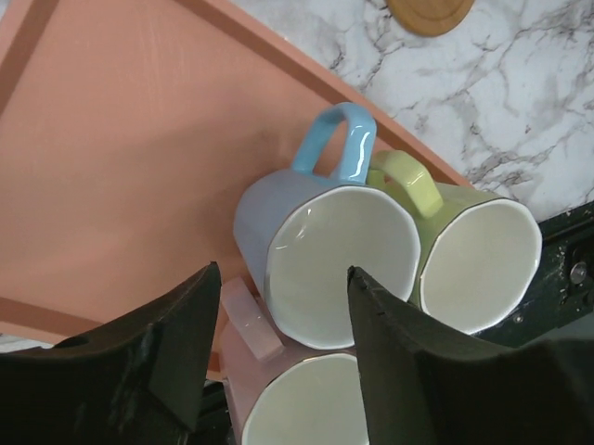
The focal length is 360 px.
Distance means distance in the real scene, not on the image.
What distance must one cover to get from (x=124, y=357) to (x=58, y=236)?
0.195m

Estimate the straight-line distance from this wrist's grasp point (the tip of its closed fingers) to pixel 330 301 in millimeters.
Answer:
47

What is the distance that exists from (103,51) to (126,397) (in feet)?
0.682

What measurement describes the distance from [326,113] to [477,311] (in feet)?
0.481

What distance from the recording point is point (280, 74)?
0.244 meters

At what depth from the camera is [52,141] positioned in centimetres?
20.9

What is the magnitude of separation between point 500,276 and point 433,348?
7.21 inches

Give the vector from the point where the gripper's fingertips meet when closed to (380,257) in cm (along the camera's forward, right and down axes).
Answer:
(3.2, 4.7, -0.4)

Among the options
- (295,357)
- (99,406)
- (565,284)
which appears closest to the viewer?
(99,406)

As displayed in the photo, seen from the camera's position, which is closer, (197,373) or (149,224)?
(197,373)

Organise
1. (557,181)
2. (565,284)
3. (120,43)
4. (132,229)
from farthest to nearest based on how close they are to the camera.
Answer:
(565,284) > (557,181) > (132,229) > (120,43)

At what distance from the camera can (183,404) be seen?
0.100m

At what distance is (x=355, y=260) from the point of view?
0.180m

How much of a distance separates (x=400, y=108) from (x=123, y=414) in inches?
11.60

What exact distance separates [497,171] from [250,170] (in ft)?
0.838

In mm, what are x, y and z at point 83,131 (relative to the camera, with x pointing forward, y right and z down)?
(213, -128, -57)

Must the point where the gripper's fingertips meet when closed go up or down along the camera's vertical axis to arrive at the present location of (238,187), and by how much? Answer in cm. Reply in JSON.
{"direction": "up", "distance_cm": 4.6}

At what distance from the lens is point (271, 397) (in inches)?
6.91

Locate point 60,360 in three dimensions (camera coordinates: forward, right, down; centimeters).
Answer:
(5.0, -3.3, 1.9)

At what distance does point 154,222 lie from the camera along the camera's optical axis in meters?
0.241

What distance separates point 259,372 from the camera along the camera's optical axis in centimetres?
18.2

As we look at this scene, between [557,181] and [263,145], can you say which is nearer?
[263,145]

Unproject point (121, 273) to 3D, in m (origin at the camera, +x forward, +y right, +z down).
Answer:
(0.242, -0.120, 0.031)

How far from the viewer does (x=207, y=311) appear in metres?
0.124

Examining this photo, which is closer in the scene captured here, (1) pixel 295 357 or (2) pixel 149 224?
(1) pixel 295 357

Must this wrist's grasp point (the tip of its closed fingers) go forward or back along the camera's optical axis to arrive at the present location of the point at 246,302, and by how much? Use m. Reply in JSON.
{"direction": "forward", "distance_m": 0.036}

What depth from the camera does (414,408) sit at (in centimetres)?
6.5
